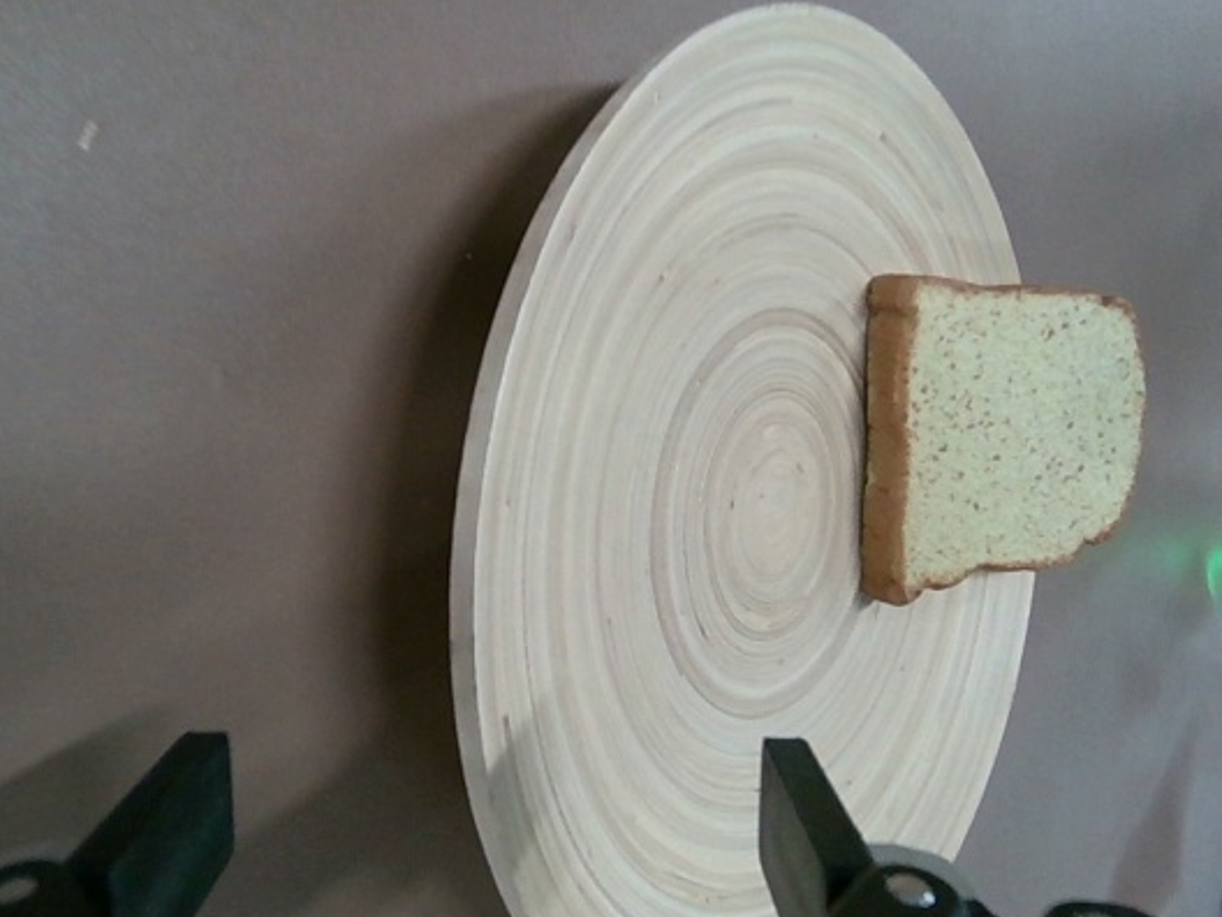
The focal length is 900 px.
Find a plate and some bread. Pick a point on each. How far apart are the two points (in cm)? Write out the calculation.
Plate: pixel (665, 617), depth ≈ 24.9 cm
Bread: pixel (1007, 434), depth ≈ 33.1 cm
Gap across the image ≈ 14.6 cm
Depth gap = 33.1 - 24.9 = 8.2 cm
Straight-line distance = √(gap across the image² + depth gap²) = √(14.6² + 8.2²) = 16.7 cm
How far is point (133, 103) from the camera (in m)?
0.165
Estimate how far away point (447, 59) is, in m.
0.213
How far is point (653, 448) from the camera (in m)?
0.242
